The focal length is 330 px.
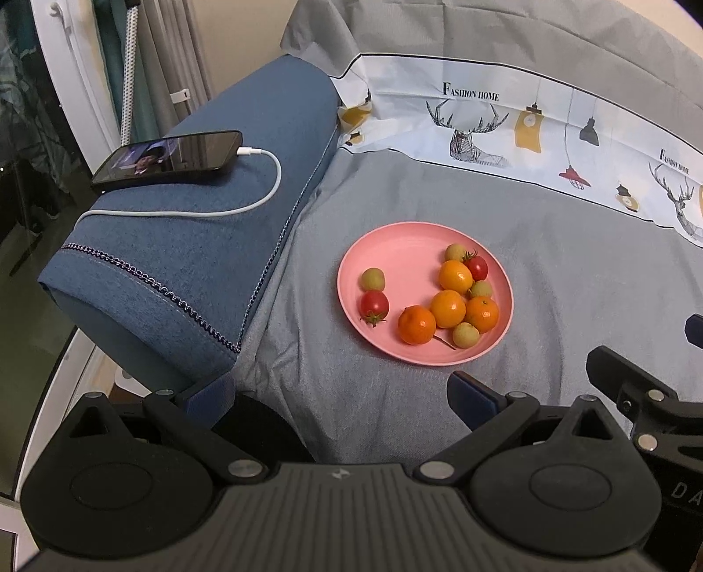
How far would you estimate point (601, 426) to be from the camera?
0.068 m

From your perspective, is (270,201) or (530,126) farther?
(530,126)

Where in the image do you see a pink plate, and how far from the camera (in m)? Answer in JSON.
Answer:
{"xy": [396, 247], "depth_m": 0.400}

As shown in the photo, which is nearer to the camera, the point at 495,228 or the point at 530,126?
the point at 495,228

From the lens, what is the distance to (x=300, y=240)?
400 mm

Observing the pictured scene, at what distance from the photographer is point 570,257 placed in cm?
39.7

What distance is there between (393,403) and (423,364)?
0.152 ft

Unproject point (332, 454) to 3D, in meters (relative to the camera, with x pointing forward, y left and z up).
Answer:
(0.271, 0.010, -0.144)

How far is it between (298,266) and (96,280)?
0.736ft

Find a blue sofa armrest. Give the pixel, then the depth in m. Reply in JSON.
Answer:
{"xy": [185, 247], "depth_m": 0.236}

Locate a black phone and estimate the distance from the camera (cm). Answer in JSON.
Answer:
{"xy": [169, 156], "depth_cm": 26.7}

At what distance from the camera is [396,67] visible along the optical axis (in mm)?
547

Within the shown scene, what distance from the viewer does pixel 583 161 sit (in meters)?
0.531

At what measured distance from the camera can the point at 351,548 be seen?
0.131 feet

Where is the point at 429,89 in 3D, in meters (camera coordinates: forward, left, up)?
(0.573, -0.181, 0.430)

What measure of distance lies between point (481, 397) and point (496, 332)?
23.6 centimetres

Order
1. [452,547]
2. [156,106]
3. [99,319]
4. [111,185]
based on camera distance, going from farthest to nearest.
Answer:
[156,106] → [111,185] → [99,319] → [452,547]

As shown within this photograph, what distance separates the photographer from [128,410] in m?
0.082

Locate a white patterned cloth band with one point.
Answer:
(505, 123)

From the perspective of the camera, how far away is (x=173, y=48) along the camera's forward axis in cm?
60.8

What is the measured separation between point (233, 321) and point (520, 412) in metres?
0.249
